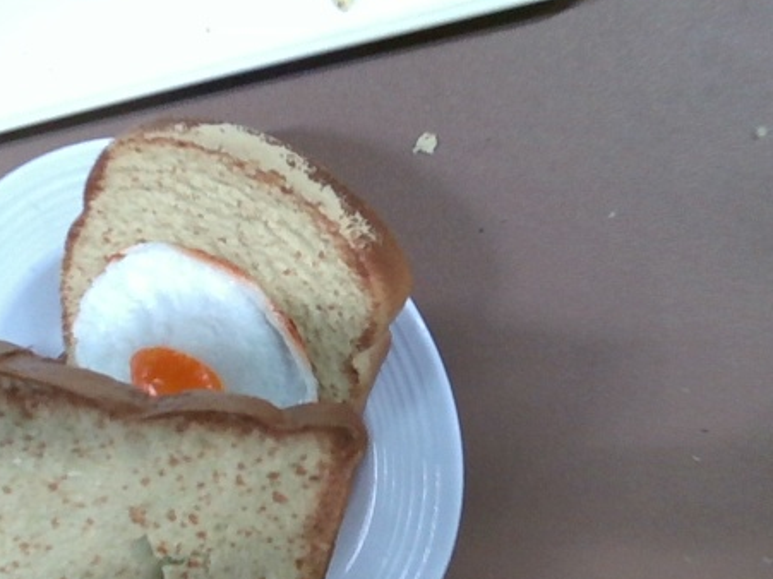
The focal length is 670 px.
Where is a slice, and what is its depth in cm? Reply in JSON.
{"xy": [218, 189], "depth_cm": 17.9}
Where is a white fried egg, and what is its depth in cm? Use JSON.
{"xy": [173, 321], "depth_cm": 19.2}
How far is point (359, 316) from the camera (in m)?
0.179
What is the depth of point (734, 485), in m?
0.218
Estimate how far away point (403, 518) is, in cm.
22.0
